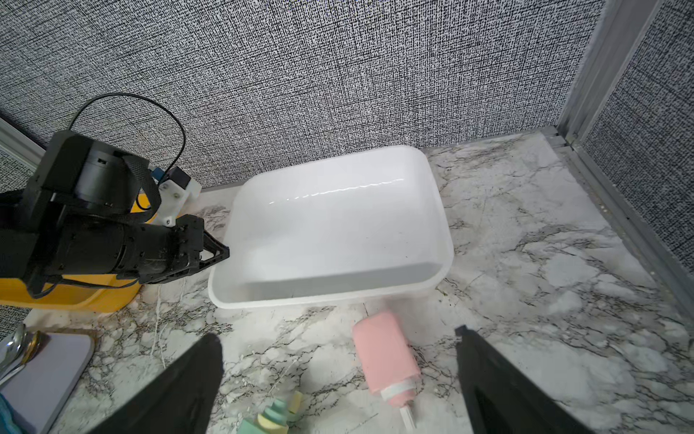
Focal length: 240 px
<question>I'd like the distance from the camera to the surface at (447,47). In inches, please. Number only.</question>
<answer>16.1</answer>
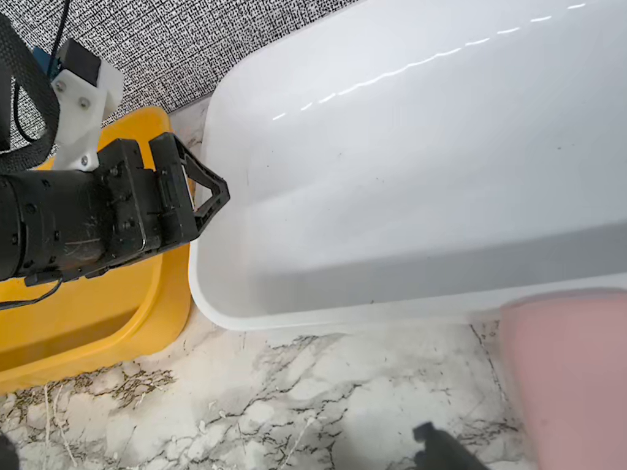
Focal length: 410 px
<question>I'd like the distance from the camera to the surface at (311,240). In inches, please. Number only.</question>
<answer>13.8</answer>
